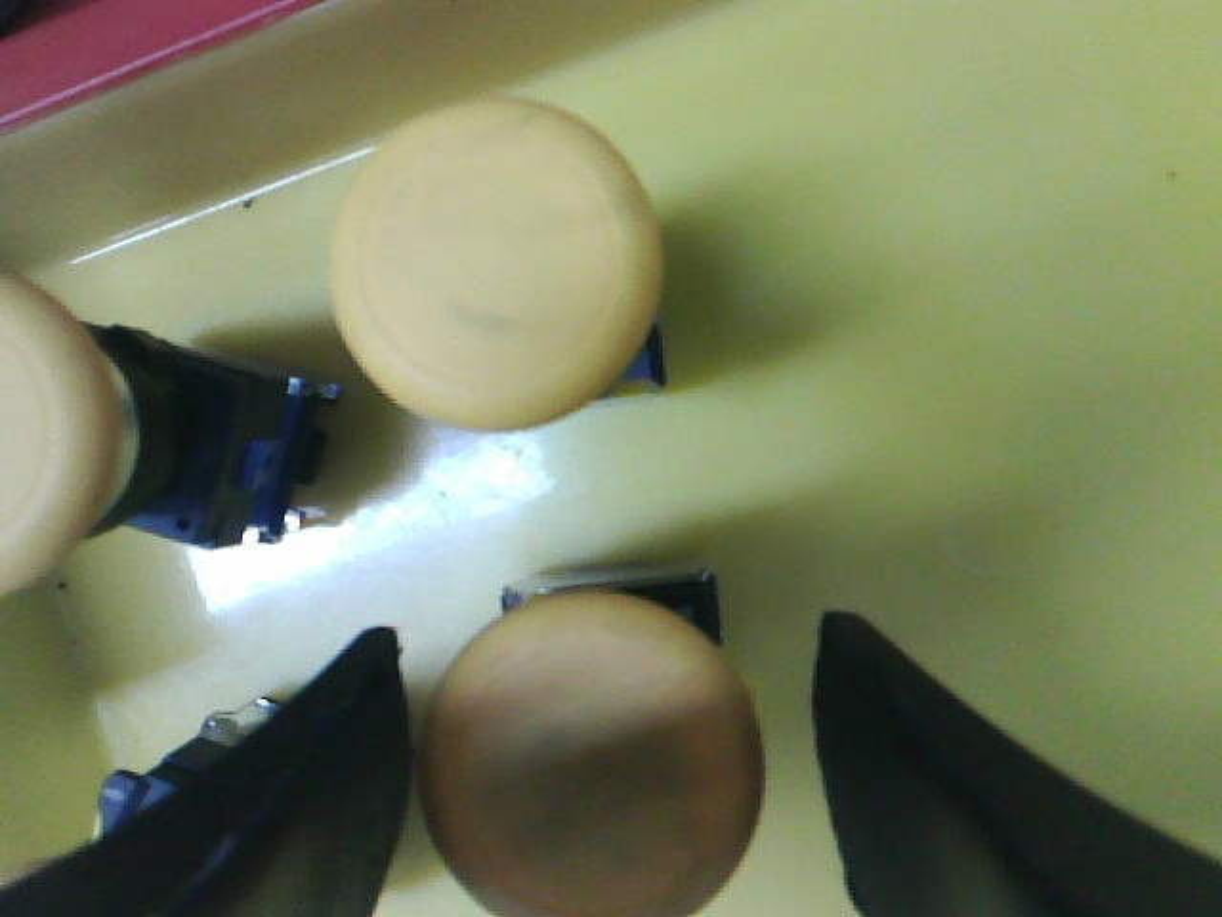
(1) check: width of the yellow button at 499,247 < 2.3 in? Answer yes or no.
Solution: yes
